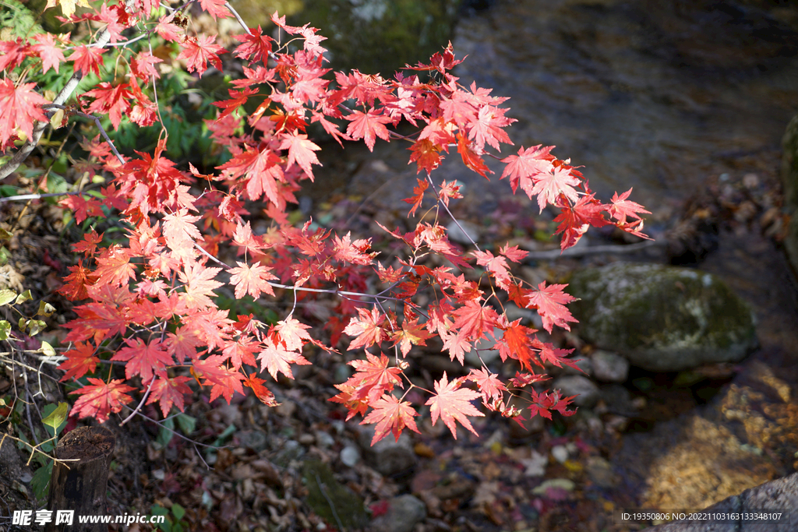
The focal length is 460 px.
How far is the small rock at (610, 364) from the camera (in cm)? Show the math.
Opposite edges: (591, 366), (629, 366)
Physical span ≈ 29.7 cm
Span in the image = 629 − 591 = 38 px
Depth = focal length × physical span ÷ span in the image = 460 × 29.7 ÷ 38 = 359.5 cm
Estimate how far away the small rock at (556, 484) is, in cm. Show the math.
Opposite edges: (532, 489), (574, 484)
Physical span ≈ 28.0 cm
Span in the image = √((574 − 532)² + (489 − 484)²) = 42 px
Depth = focal length × physical span ÷ span in the image = 460 × 28.0 ÷ 42 = 306.7 cm
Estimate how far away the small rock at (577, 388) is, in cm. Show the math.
Opposite edges: (558, 378), (594, 405)
Physical span ≈ 34.4 cm
Span in the image = √((594 − 558)² + (405 − 378)²) = 45 px
Depth = focal length × physical span ÷ span in the image = 460 × 34.4 ÷ 45 = 351.6 cm
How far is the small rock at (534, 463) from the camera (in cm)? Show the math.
Opposite edges: (534, 449), (534, 476)
Physical span ≈ 18.5 cm
Span in the image = 476 − 449 = 27 px
Depth = focal length × physical span ÷ span in the image = 460 × 18.5 ÷ 27 = 315.2 cm
